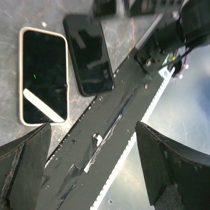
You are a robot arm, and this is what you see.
### Are my fingertips within 3.2 inches of the black phone at <88, 54>? (Y/N)
N

### With respect to the TCP, which is closer, the black rail at <101, 131> or the cream-cased phone at <43, 83>?
cream-cased phone

